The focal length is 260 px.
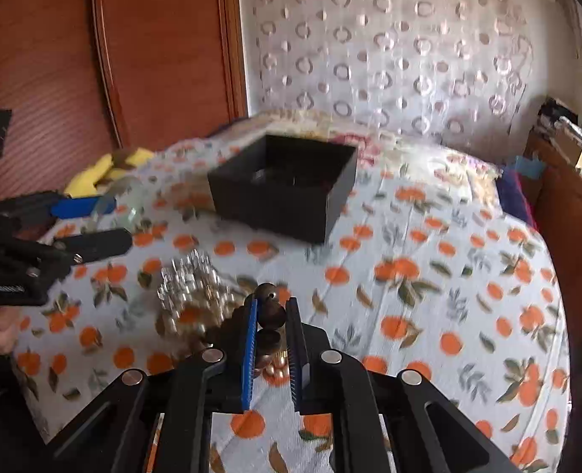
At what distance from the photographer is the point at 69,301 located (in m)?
0.190

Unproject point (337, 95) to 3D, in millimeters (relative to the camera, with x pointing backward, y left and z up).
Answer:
(-1909, -398, 1160)

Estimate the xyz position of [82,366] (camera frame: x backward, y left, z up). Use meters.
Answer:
(-0.143, 0.171, -0.109)

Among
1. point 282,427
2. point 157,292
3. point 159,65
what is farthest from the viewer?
point 159,65

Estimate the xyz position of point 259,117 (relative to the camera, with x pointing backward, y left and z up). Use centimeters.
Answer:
(-132.3, 16.3, 65.7)

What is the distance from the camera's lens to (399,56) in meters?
1.479

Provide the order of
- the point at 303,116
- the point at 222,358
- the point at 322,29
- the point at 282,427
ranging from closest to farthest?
the point at 222,358 < the point at 282,427 < the point at 303,116 < the point at 322,29

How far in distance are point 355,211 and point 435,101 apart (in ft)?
6.355

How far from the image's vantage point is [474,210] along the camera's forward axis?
29.0 centimetres

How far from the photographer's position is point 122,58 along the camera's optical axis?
24.73 inches

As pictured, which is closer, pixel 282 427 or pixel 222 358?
pixel 222 358

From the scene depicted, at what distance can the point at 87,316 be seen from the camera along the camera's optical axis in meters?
0.181

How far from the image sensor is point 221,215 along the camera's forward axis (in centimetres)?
28.2

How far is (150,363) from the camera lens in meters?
0.156

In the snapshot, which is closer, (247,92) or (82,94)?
(82,94)

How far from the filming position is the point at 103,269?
22.6 centimetres

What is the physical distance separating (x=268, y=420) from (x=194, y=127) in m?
1.260

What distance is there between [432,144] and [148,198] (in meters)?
1.334

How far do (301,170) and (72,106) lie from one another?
2.789 ft

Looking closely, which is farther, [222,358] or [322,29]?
[322,29]

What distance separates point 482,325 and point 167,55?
1252 mm

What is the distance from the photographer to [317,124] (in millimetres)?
1320

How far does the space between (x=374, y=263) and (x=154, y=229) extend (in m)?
0.241
